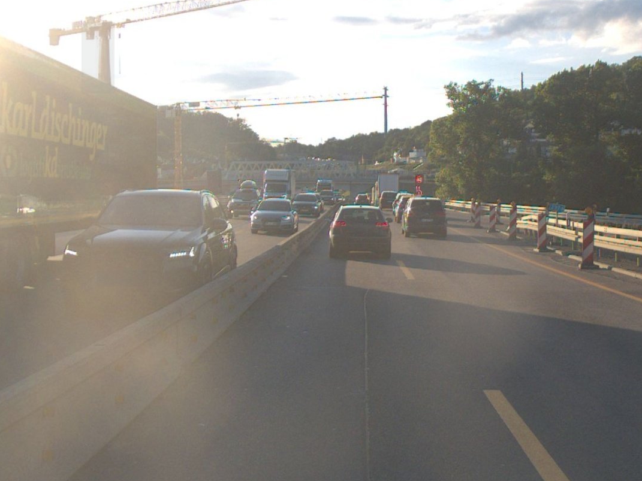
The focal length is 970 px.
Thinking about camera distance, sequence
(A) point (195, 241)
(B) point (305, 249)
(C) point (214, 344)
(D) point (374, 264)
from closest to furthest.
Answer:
(C) point (214, 344) < (A) point (195, 241) < (D) point (374, 264) < (B) point (305, 249)

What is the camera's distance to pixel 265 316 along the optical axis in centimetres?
1348

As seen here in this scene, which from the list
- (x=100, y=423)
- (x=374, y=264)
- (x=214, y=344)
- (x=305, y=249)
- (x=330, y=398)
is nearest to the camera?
(x=100, y=423)

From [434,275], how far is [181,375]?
1311 cm

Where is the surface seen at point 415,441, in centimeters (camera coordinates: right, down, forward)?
(63, 127, 643)

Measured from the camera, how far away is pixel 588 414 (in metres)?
7.20

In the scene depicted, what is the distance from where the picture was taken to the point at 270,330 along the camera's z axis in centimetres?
1204

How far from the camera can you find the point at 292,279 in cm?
1996

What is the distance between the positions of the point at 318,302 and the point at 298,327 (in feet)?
10.1

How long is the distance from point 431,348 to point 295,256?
1424 centimetres

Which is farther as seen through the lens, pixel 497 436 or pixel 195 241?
pixel 195 241

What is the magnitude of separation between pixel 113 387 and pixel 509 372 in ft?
13.5

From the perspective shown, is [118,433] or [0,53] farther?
[0,53]

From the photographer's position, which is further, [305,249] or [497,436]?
[305,249]

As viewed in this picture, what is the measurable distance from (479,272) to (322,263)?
177 inches

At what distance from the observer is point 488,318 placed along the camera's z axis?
43.7 feet

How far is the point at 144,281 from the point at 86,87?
296 inches

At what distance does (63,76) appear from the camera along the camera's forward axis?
1849 cm

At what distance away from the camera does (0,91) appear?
1508cm

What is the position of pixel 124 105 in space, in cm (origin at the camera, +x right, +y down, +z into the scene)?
(-472, -310, 2355)

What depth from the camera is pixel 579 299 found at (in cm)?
1610

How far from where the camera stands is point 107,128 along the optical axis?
860 inches

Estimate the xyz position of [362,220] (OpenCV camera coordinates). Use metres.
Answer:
(1.10, -0.50, 25.68)
